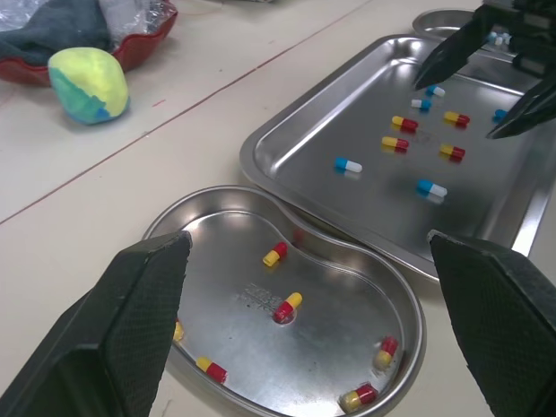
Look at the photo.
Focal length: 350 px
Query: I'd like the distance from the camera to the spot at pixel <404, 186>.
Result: 27.9 cm
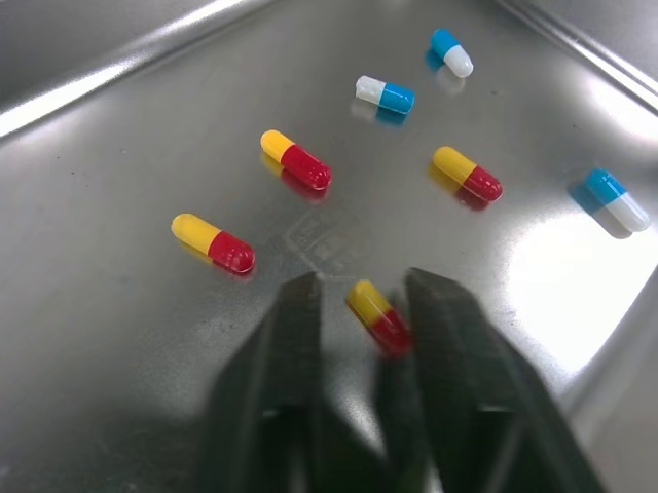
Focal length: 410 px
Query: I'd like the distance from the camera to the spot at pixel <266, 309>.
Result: 10.3 cm
